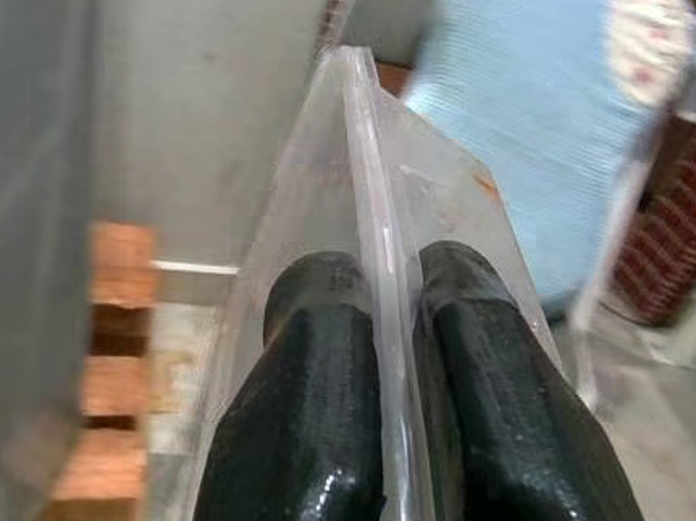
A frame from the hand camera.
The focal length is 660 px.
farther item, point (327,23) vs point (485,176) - point (327,23)
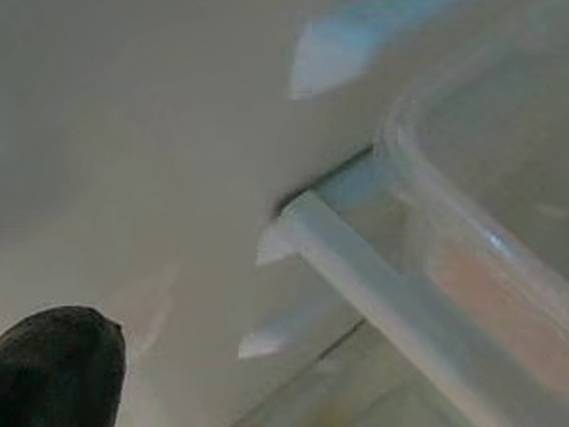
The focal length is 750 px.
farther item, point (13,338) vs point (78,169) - point (78,169)
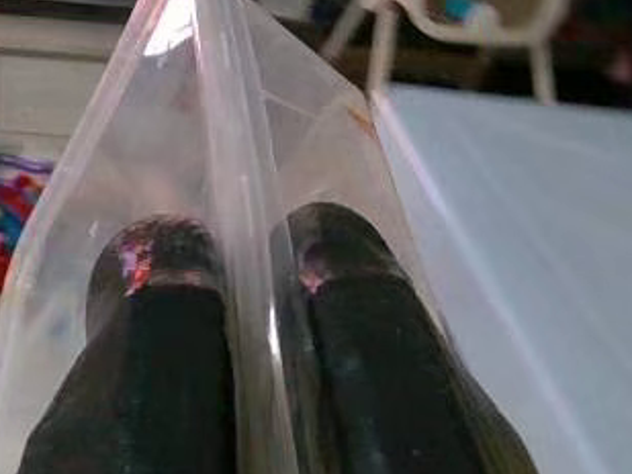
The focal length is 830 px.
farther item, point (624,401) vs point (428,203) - point (428,203)
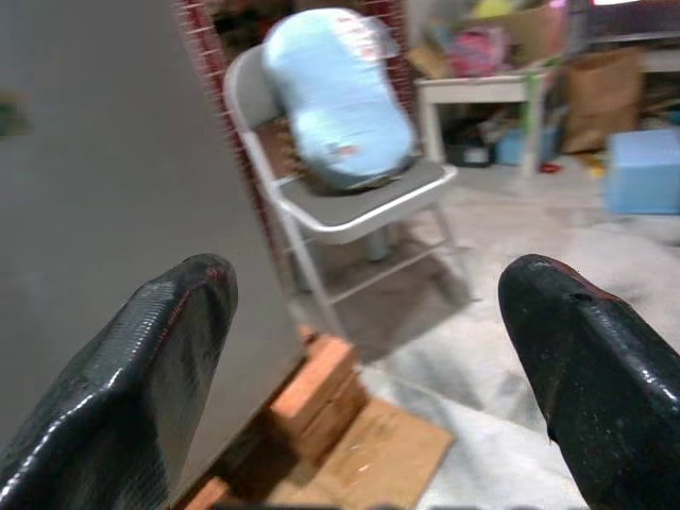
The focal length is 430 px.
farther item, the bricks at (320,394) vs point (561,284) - the bricks at (320,394)
